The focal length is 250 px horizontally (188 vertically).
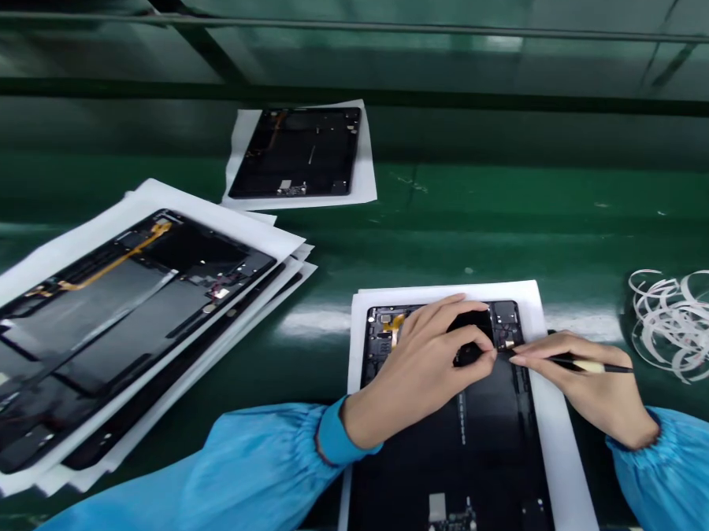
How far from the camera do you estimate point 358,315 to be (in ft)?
0.923

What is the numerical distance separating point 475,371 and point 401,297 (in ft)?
0.382

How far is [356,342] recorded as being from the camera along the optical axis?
0.896ft

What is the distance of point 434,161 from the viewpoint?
0.361 m

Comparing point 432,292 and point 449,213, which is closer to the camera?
point 432,292

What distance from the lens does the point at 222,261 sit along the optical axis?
0.320m

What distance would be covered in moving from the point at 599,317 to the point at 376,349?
0.240 meters

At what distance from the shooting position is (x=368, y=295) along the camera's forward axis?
28.7cm

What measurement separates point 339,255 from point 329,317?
10.2 centimetres

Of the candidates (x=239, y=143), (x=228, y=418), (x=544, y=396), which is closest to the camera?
(x=544, y=396)

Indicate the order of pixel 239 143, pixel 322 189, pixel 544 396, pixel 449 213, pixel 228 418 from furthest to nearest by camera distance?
pixel 239 143 → pixel 322 189 → pixel 449 213 → pixel 228 418 → pixel 544 396

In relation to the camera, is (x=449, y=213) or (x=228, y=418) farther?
(x=449, y=213)

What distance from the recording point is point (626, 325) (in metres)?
0.176

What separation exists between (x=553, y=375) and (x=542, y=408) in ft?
0.175

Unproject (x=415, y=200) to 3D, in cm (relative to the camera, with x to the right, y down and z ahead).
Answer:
(7.7, -11.9, 33.8)

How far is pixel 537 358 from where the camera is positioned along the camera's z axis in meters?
0.175

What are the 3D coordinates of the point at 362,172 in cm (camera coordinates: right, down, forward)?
(1.2, -18.3, 38.9)

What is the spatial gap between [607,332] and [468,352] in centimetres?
15.3

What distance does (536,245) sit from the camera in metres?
0.239

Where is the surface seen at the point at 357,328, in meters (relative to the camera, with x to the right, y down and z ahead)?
(0.005, 0.084, 0.277)

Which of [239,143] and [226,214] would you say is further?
[239,143]

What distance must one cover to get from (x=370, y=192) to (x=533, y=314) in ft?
0.986

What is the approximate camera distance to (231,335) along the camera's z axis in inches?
12.91
